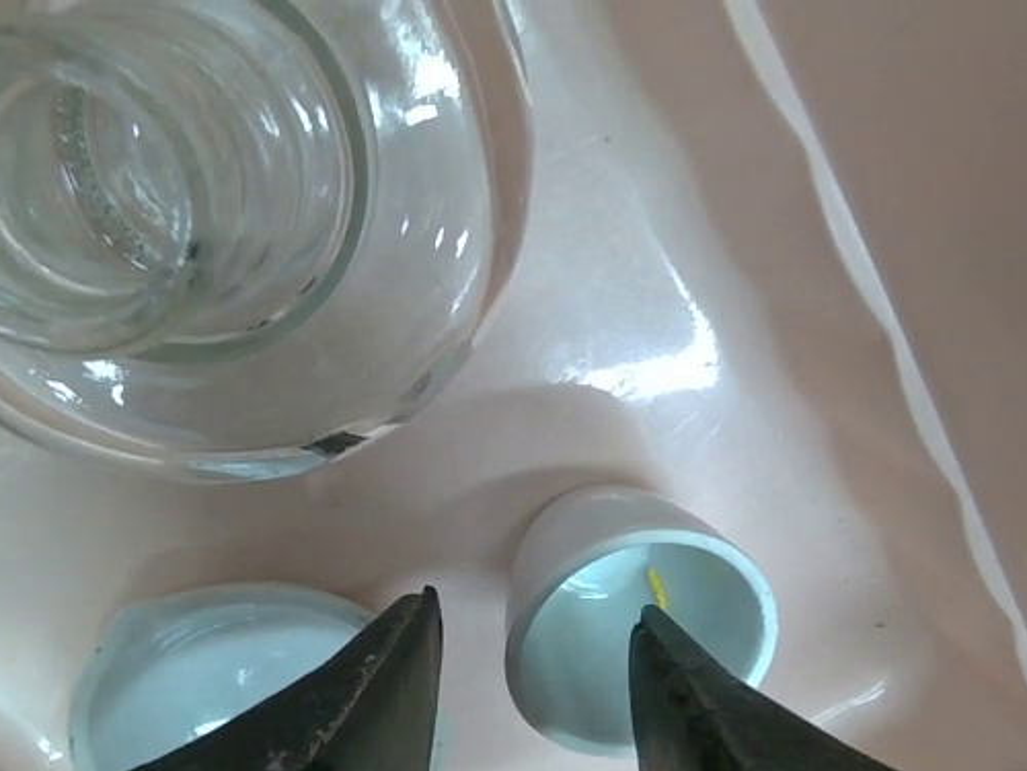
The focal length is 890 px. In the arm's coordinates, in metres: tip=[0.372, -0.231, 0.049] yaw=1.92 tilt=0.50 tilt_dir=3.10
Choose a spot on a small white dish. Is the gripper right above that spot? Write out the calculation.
Small white dish: pixel (615, 554)
Where the gripper would land: (530, 614)
Error right in the picture ~ 0.018 m
Error up in the picture ~ 0.004 m
Picture right, in the arm's axes = (cos(yaw), sin(yaw)) = (cos(1.92), sin(1.92)) = (-0.342, 0.940)
Picture up, in the arm's axes = (-sin(yaw), cos(yaw)) = (-0.940, -0.342)
Move = error right * picture right + error up * picture up = 0.018 * (-0.342, 0.940) + 0.004 * (-0.940, -0.342) = (-0.010, 0.016) m
Target = tip + move = (0.372, -0.231) + (-0.010, 0.016) = (0.362, -0.215) m
Length of the move = sqrt((-0.010)**2 + 0.016**2) = 0.019 m
Lined up (within 0.02 m)? 0.019 < 0.02, so yes
